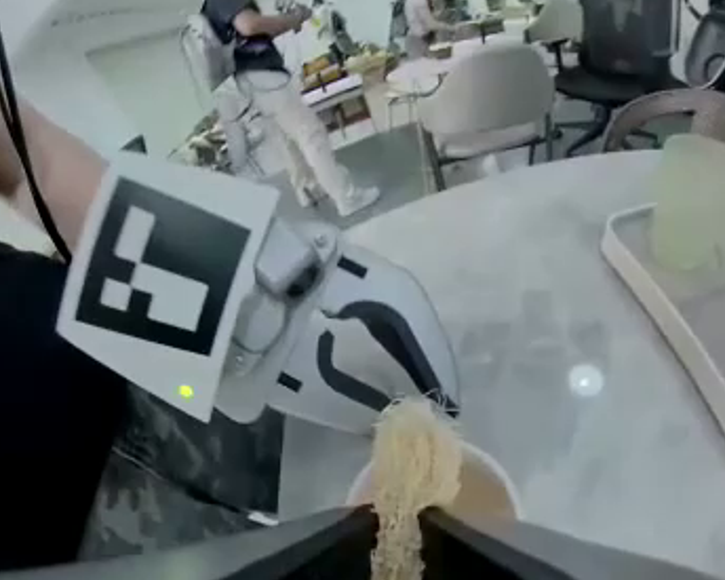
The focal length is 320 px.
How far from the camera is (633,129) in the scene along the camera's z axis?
0.78 m

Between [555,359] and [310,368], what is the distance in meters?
0.19

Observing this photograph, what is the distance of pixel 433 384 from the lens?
0.533ft

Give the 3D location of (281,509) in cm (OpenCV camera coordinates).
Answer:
(-7.1, 17.4, 22.0)

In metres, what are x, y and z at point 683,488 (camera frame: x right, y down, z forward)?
(0.207, 0.121, 0.118)

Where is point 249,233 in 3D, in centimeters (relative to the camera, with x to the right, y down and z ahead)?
(-4.2, -2.1, 11.8)

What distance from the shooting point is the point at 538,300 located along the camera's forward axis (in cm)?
25.8

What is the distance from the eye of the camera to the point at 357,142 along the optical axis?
2.64 meters

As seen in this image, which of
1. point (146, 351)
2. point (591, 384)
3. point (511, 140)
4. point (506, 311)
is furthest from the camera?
point (511, 140)

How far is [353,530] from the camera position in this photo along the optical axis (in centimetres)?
7.8

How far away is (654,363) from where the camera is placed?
18.0 cm

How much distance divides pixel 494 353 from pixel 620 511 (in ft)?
0.49

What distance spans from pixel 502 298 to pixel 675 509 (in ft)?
0.71

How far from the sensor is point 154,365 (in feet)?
0.34

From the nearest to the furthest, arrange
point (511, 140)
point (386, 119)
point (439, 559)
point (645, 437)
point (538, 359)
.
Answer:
point (439, 559) < point (645, 437) < point (538, 359) < point (511, 140) < point (386, 119)

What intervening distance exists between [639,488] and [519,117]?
1.09 meters

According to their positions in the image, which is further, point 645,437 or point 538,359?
point 538,359

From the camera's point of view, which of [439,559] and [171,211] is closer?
[439,559]

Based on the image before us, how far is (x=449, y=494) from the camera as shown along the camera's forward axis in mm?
94

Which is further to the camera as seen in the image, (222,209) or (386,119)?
(386,119)

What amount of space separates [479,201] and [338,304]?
30.0 cm

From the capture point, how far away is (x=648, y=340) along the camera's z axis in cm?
19.3

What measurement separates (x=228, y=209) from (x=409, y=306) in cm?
9.4
